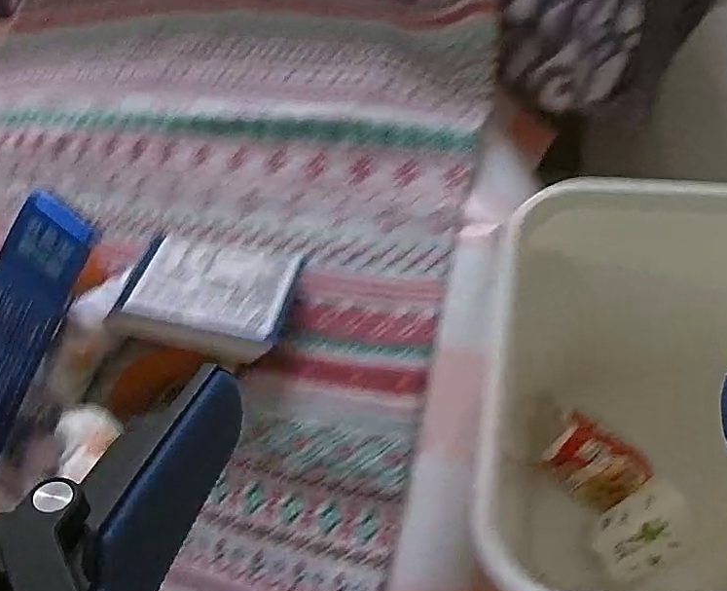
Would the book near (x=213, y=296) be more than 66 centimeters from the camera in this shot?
no
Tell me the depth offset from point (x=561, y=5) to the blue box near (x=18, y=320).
-11.1 centimeters
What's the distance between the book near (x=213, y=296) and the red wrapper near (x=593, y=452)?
29.6 centimeters
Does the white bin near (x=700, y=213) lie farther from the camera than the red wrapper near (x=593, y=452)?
no
